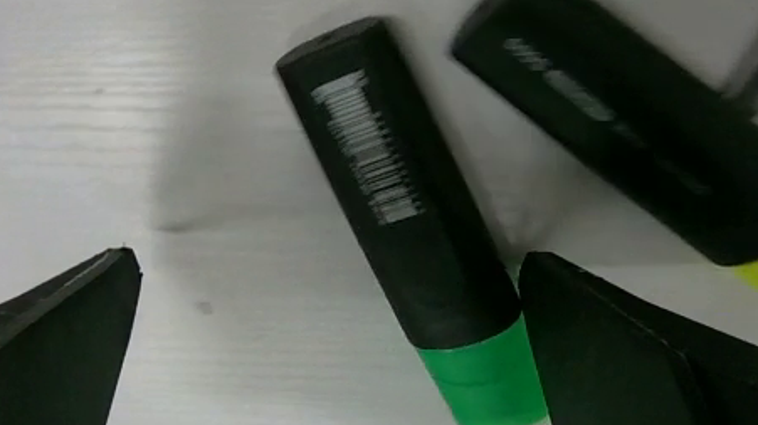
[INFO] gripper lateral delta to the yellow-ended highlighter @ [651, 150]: 0.058 m right.
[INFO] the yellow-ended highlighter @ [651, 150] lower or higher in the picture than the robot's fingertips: Higher.
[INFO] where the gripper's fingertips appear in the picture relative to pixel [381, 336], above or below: Above.
